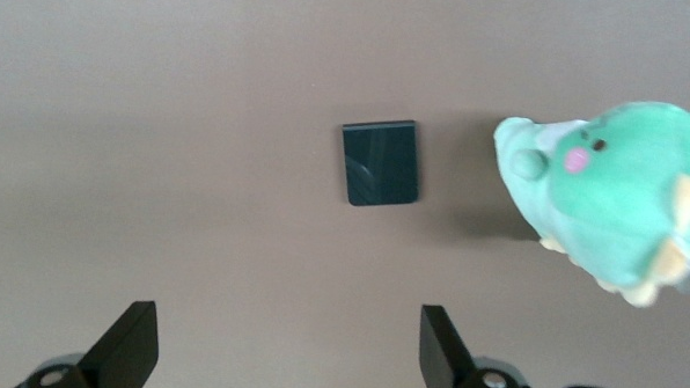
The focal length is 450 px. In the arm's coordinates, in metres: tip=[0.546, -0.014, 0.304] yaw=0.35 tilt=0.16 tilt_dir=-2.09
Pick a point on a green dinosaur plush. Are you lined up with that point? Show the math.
Green dinosaur plush: at (601, 185)
Spot straight below the gripper: (345, 146)
Gap right in the picture ≈ 0.170 m
Gap up in the picture ≈ 0.011 m, ignoring height (the point only appears below the landing spot because of the viewpoint)
Picture right, in the arm's axes = (cos(yaw), sin(yaw)) = (cos(0.35), sin(0.35)) = (0.939, 0.343)
Picture up, in the arm's axes = (-sin(yaw), cos(yaw)) = (-0.343, 0.939)
Move = gap right × picture right + gap up × picture up = 0.170 × (0.939, 0.343) + 0.011 × (-0.343, 0.939) = (0.156, 0.069) m
Target = tip + move = (0.546, -0.014) + (0.156, 0.069) = (0.702, 0.055) m
Length of the move = √(0.156² + 0.069²) = 0.171 m
Lined up (within 0.02 m)? 0.171 ≥ 0.02, so no
